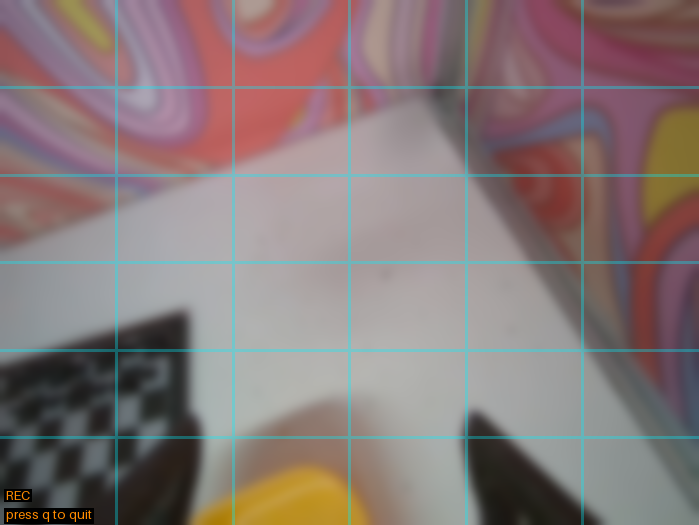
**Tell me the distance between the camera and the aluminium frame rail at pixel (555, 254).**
0.385 m

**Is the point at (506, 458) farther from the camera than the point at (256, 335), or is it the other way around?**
The point at (256, 335)

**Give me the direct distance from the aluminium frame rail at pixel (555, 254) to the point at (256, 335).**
0.382 m

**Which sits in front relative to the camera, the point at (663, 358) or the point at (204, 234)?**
The point at (663, 358)

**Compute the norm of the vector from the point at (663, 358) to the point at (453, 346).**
0.193 m

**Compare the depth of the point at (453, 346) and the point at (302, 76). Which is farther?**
The point at (302, 76)

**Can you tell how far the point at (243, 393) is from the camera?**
0.317 m

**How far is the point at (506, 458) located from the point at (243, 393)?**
0.303 m

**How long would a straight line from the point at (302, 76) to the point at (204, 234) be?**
0.263 m

